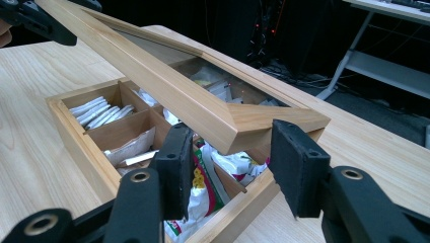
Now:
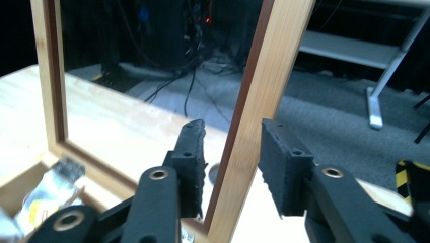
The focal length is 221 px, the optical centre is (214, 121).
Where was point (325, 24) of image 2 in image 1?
[393, 51]
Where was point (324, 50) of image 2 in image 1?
[385, 77]
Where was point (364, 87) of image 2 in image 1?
[424, 124]
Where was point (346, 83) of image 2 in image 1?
[403, 116]
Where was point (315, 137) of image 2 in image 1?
hidden
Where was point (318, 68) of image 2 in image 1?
[374, 96]
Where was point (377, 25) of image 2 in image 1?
out of view
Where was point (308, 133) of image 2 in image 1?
hidden
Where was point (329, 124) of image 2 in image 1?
hidden
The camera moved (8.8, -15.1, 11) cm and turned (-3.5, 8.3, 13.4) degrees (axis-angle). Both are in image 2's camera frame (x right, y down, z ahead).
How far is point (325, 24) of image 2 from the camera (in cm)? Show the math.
In image 1: (393, 51)
Lens distortion: small
Without the rotation = (393, 51) rotated by (3.5, -8.3, -13.4) degrees = (329, 10)
Disparity in y = 10 − 24 = -14 px
Pixels from centre = 10 − 121 = -111 px
Depth = (focal length × move down − pixels from centre × move ahead) ÷ disparity = (221 × (-15.1) − (-111) × 11) ÷ (-14) = (-3337.1 − (-1221)) ÷ (-14) = -2116.1 ÷ (-14) = 151.2 cm
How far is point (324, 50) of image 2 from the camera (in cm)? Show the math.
In image 1: (385, 77)
Lens distortion: small
Without the rotation = (385, 77) rotated by (3.5, -8.3, -13.4) degrees = (327, 35)
Disparity in y = 35 − 50 = -15 px
Pixels from centre = 35 − 121 = -86 px
Depth = (focal length × move down − pixels from centre × move ahead) ÷ disparity = (221 × (-15.1) − (-86) × 11) ÷ (-15) = (-3337.1 − (-946)) ÷ (-15) = -2391.1 ÷ (-15) = 159.4 cm
